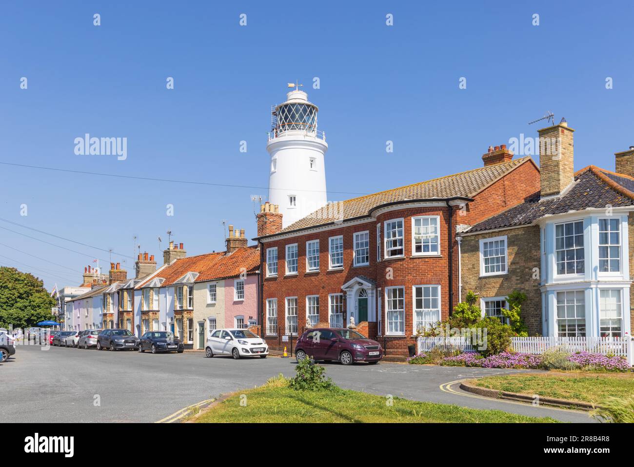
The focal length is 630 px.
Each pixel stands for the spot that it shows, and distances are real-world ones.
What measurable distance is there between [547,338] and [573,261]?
3.17 m

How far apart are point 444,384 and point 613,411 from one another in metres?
9.61

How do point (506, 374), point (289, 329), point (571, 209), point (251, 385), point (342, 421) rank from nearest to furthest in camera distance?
point (342, 421) → point (251, 385) → point (506, 374) → point (571, 209) → point (289, 329)

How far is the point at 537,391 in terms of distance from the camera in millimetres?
14461

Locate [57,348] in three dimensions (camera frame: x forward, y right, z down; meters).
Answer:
(52.06, -21.51, 9.51)

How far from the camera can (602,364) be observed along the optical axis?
69.0 ft

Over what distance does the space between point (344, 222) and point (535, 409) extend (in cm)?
2273

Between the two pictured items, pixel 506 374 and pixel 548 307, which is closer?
pixel 506 374

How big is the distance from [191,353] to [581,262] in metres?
25.4

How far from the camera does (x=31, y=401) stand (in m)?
14.0

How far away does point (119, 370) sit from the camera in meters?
23.6

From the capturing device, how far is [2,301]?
256 feet

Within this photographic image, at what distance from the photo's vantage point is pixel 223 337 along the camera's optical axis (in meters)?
33.5

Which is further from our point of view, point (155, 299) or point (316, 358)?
point (155, 299)

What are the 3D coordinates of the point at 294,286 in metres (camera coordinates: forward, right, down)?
(38.09, -1.35, 3.20)

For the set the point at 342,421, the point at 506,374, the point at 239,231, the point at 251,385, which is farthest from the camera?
the point at 239,231

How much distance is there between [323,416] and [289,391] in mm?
3331

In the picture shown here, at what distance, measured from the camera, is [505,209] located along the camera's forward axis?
3025cm

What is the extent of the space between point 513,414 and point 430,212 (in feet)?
62.9

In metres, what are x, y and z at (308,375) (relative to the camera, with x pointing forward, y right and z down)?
(13.42, -0.18, 3.04)

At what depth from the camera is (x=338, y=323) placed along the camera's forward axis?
3462 centimetres

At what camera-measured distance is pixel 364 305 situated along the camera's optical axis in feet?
109
